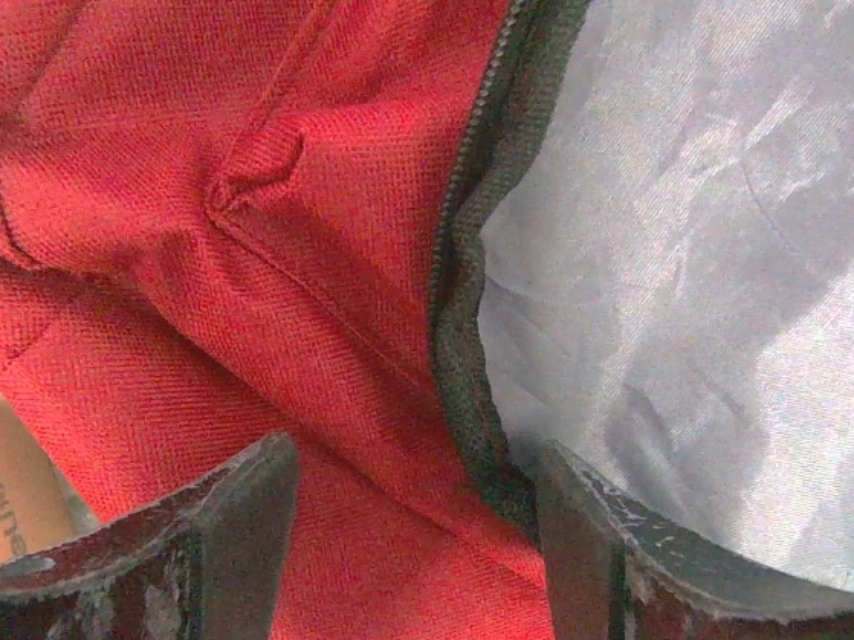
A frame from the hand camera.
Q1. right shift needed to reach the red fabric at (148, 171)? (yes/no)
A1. no

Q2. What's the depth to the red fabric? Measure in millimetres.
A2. approx. 117 mm

